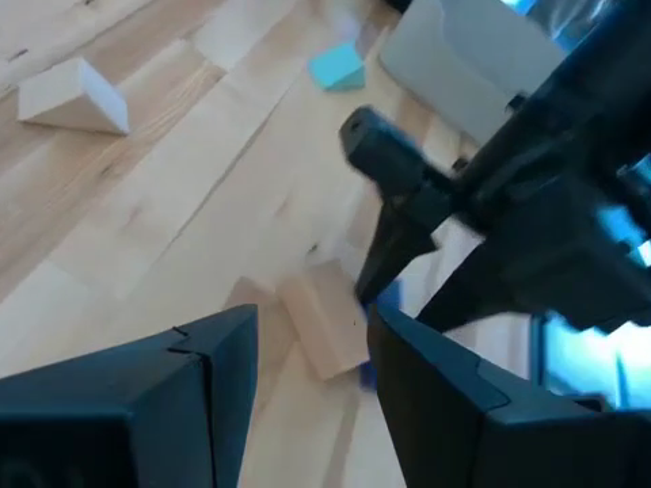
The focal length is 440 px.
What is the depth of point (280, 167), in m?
0.31
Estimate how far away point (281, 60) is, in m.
0.37
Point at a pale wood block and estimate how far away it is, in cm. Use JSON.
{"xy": [68, 96], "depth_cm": 23.2}
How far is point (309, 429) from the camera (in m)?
0.23
